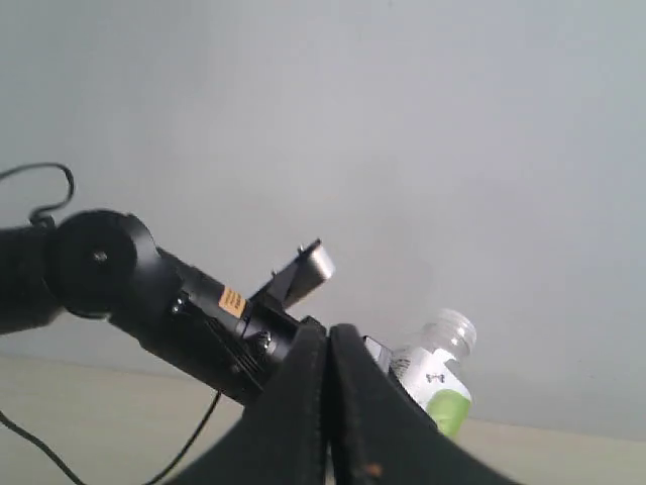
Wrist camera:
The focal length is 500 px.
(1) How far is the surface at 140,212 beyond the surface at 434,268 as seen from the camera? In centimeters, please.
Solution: The surface at 140,212 sits 11.7 cm further back.
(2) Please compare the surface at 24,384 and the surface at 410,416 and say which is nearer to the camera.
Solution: That's the surface at 410,416.
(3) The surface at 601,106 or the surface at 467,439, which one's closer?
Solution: The surface at 601,106 is nearer the lens.
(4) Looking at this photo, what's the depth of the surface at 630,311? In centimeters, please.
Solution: 58.4 cm, roughly.
